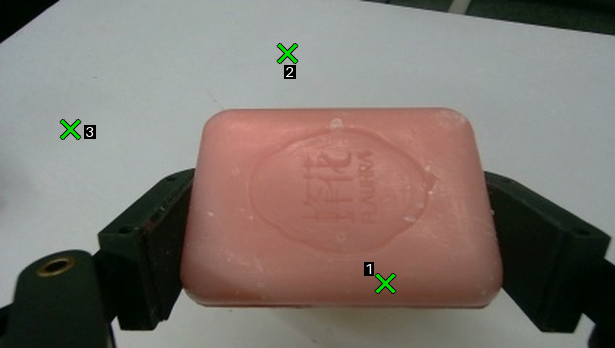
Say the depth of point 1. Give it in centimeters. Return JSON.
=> {"answer_cm": 7.1}
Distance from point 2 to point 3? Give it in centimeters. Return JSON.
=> {"answer_cm": 21.5}
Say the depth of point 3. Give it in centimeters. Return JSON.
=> {"answer_cm": 29.0}
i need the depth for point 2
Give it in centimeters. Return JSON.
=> {"answer_cm": 30.3}
